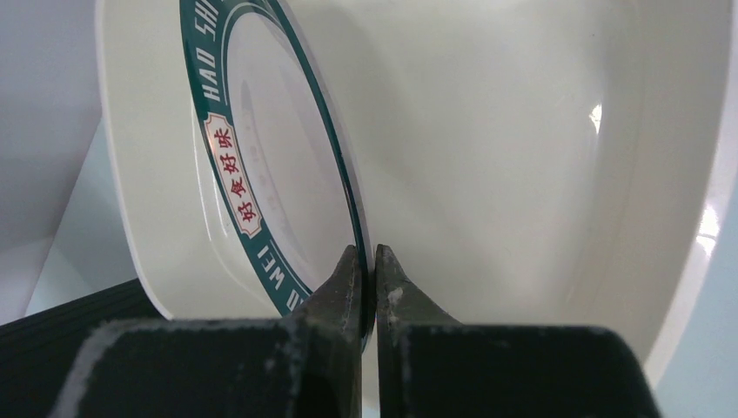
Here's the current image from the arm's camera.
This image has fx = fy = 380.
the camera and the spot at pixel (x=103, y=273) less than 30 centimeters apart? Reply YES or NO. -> NO
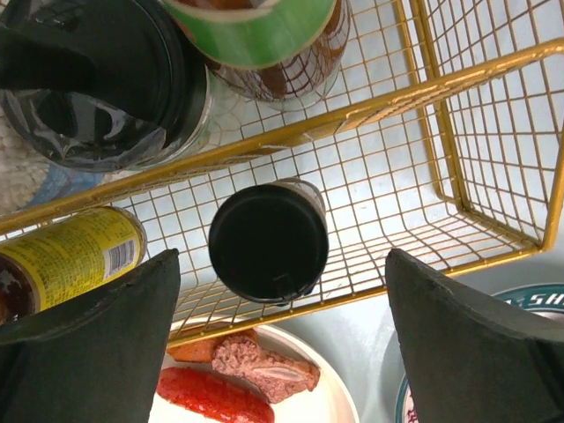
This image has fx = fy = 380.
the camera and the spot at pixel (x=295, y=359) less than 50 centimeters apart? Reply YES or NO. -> YES
